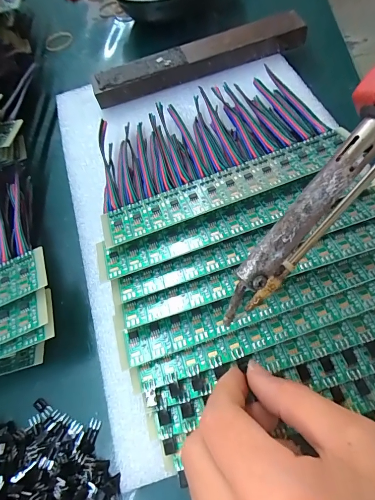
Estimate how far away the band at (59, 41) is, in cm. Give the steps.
Edges: (45, 47), (72, 35)
Physical size: about 3.4 cm
Size in the image = sqrt((72 - 45)^2 + (47 - 35)^2) = 30 px
Focal length: about 340 px
Distance from the camera = focal length * physical size / size in the image = 340 * 3.4 / 30 = 38.5 cm
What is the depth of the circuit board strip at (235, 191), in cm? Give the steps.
Edges: (105, 231), (340, 145)
Physical size: about 15.3 cm
Size in the image = sqrt((340 - 105)^2 + (231 - 145)^2) = 250 px
Distance from the camera = focal length * physical size / size in the image = 340 * 15.3 / 250 = 20.8 cm
